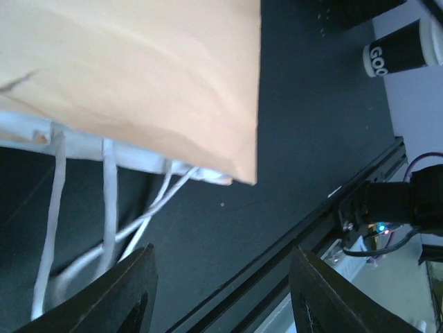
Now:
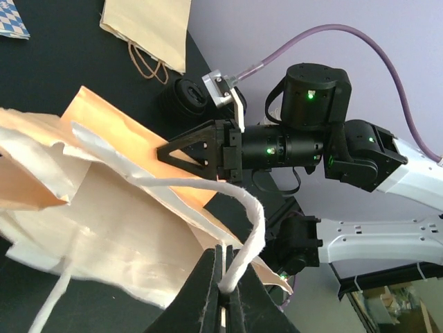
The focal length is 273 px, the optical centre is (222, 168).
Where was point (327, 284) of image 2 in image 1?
[412, 248]
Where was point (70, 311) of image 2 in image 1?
[174, 208]
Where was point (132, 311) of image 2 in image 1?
[240, 227]
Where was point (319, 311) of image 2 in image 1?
[401, 273]
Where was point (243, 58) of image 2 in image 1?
out of view
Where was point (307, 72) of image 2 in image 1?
moved
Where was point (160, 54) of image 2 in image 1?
out of view
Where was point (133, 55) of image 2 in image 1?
out of view
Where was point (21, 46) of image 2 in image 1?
out of view
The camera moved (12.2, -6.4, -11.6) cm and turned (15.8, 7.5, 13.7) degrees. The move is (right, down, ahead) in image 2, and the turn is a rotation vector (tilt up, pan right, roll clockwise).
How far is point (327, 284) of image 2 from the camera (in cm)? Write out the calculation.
Same point in image 1: (412, 248)
Lens distortion: small
With the camera's turn undone = (412, 248) rotated by (-15.8, -7.5, -13.7) degrees = (401, 280)
Disparity in x = 401 - 327 = 74 px
Pixels from centre = 401 - 222 = 179 px
Depth = (focal length * move right - pixels from centre * move ahead) / disparity = (273 * 12.2 - 179 * (-11.6)) / 74 = (3330.6 - (-2076.4)) / 74 = 5407 / 74 = 73.1 cm
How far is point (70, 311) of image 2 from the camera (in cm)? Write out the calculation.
Same point in image 1: (174, 208)
Lens distortion: small
With the camera's turn undone = (174, 208) rotated by (-15.8, -7.5, -13.7) degrees = (152, 309)
Disparity in x = 152 - 70 = 82 px
Pixels from centre = 152 - 222 = -70 px
Depth = (focal length * move right - pixels from centre * move ahead) / disparity = (273 * 12.2 - (-70) * (-11.6)) / 82 = (3330.6 - 812) / 82 = 2518.6 / 82 = 30.7 cm
